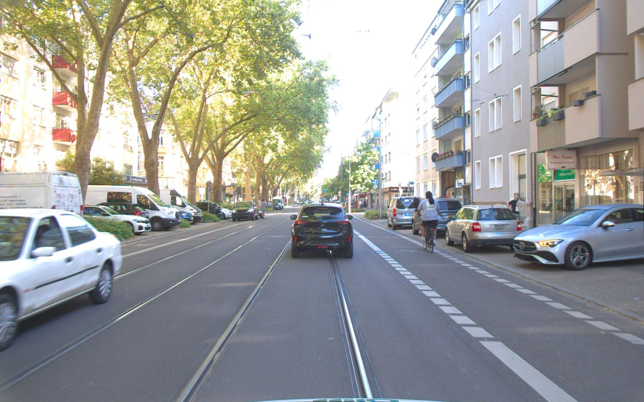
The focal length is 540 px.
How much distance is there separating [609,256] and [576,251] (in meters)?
0.92

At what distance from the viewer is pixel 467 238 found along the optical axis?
1734 cm

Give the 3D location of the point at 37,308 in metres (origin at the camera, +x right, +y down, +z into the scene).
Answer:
(-3.33, 1.22, 6.22)

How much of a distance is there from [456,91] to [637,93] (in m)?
25.4

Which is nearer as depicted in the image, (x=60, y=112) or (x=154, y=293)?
(x=154, y=293)

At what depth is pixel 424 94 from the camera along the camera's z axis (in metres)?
55.0

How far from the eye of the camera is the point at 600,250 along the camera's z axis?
41.7ft

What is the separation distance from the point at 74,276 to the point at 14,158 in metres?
36.1

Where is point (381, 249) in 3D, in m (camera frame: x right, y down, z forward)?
(1.79, 1.63, 17.79)

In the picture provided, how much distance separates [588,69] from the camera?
21.4m

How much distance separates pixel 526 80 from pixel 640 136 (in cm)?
1031

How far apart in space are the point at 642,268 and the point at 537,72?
519 inches

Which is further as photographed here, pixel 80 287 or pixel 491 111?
pixel 491 111

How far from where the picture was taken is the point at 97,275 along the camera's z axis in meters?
7.86

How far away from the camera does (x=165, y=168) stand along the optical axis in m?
77.5

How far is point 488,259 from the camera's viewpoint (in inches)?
603

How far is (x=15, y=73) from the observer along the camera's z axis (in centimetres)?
3813

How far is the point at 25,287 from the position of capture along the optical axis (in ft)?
19.4

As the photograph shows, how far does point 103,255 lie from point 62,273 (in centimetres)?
129

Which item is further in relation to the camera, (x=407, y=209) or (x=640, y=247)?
(x=407, y=209)

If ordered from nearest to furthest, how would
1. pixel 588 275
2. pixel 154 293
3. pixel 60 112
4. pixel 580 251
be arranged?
pixel 154 293 → pixel 588 275 → pixel 580 251 → pixel 60 112

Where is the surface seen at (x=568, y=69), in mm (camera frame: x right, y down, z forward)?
(9345, -4742, 20951)

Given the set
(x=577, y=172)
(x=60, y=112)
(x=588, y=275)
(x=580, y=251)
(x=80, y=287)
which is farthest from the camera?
(x=60, y=112)
